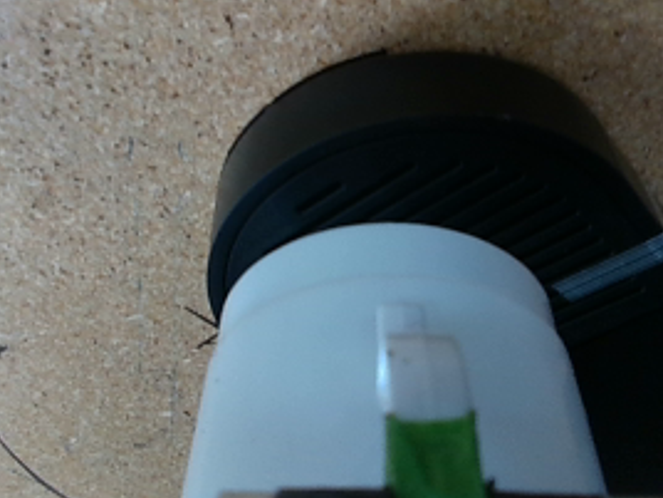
From where the picture was taken, the spot at pixel x=406, y=184 is about 18 cm away.
For the spot at pixel x=129, y=110 versus the spot at pixel x=68, y=372, closer to the camera is the spot at pixel x=129, y=110.
Measured from the camera, the farther of the spot at pixel x=181, y=85 and the spot at pixel x=137, y=239 is the spot at pixel x=137, y=239.
The depth of the spot at pixel x=515, y=55 is 19 cm.
From where the picture was taken, the spot at pixel x=419, y=216 is about 19 cm away.
